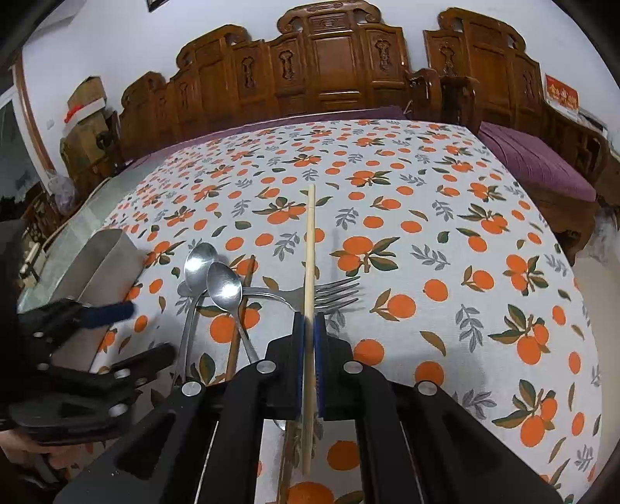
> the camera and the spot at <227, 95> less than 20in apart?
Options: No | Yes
No
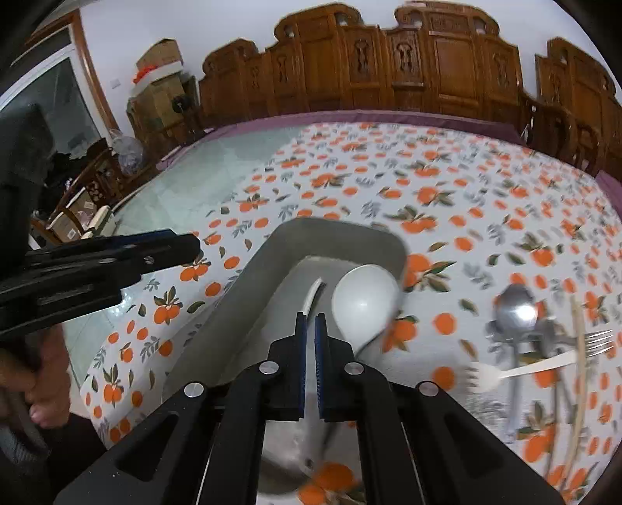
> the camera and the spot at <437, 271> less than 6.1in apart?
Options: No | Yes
No
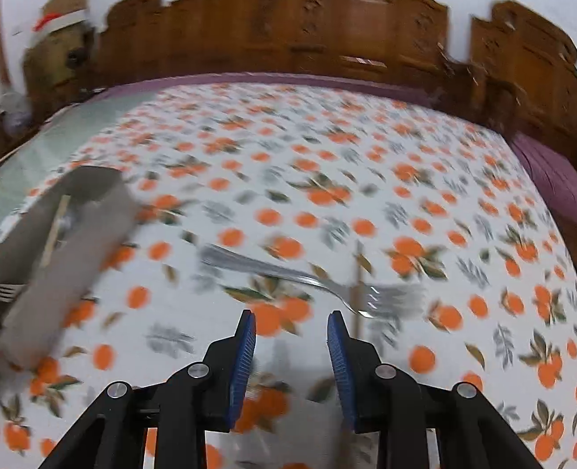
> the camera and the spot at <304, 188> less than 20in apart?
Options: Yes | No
Yes
